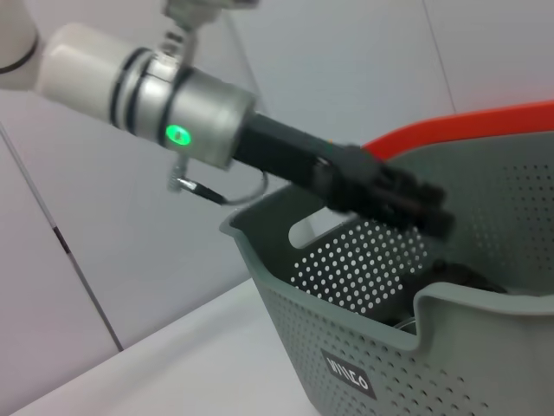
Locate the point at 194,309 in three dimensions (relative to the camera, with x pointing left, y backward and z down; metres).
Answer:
(0.150, -0.893, 0.170)

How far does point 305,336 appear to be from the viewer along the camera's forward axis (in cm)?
39.6

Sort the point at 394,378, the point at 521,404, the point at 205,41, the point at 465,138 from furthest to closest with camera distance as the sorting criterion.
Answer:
the point at 205,41
the point at 465,138
the point at 394,378
the point at 521,404

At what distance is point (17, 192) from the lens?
2.505 feet

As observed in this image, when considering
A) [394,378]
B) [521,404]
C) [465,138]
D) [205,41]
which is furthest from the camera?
[205,41]

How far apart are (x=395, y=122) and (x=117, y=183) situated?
435 mm

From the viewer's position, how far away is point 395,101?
2.030 ft

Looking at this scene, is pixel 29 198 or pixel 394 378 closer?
pixel 394 378

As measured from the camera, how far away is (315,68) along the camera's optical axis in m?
0.719

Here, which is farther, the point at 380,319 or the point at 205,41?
the point at 205,41

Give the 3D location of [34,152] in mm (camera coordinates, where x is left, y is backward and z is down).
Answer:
(358, -765, -82)

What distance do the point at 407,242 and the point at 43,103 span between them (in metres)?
0.548

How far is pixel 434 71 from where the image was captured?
548 millimetres

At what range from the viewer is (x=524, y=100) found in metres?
0.474

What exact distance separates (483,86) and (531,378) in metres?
0.365

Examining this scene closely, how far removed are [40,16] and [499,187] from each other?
2.122 ft

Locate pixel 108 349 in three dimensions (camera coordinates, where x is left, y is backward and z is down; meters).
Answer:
(0.278, -0.845, 0.223)

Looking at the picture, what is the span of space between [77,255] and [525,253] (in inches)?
24.55

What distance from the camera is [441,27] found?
1.691 feet

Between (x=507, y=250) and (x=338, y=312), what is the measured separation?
0.290m

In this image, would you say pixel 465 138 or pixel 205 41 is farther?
pixel 205 41

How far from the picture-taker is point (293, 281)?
52.1 cm

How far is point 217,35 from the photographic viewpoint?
0.845m
